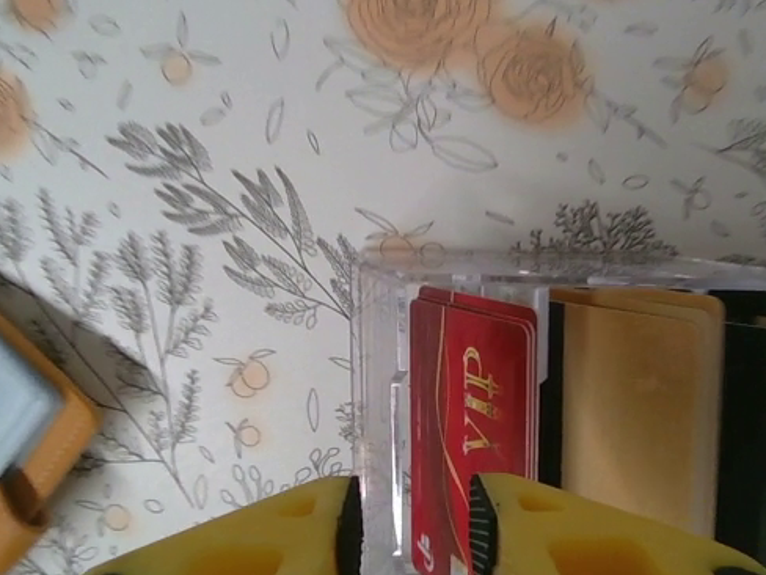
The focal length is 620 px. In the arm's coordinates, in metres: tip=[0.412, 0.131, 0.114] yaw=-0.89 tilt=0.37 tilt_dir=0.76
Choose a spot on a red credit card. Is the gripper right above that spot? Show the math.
Red credit card: pixel (470, 355)
Where the gripper would land: (422, 382)
Offset right in the image ≈ 0.012 m
Offset up in the image ≈ 0.010 m
Image right, in the arm's axes = (cos(yaw), sin(yaw)) = (cos(-0.89), sin(-0.89)) = (0.629, -0.777)
Image up, in the arm's axes = (-sin(yaw), cos(yaw)) = (0.777, 0.629)
Move = offset right × image right + offset up × image up = 0.012 × (0.629, -0.777) + 0.010 × (0.777, 0.629) = (0.015, -0.003) m
New position = tip + move = (0.412, 0.131) + (0.015, -0.003) = (0.427, 0.128) m
Length of the move = √(0.015² + (-0.003)²) = 0.015 m
Lined up (within 0.02 m)? 0.015 < 0.02, so yes
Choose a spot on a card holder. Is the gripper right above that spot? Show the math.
Card holder: pixel (8, 520)
Where the gripper would land: (422, 382)
Offset right in the image ≈ -0.123 m
Offset up in the image ≈ -0.042 m
Image right, in the arm's axes = (cos(yaw), sin(yaw)) = (cos(-0.89), sin(-0.89)) = (0.629, -0.777)
Image up, in the arm's axes = (-sin(yaw), cos(yaw)) = (0.777, 0.629)
Move = offset right × image right + offset up × image up = -0.123 × (0.629, -0.777) + (-0.042) × (0.777, 0.629) = (-0.110, 0.069) m
New position = tip + move = (0.412, 0.131) + (-0.110, 0.069) = (0.302, 0.200) m
Length of the move = √((-0.110)² + 0.069²) = 0.130 m
Lined up (within 0.02 m)? 0.130 ≥ 0.02, so no
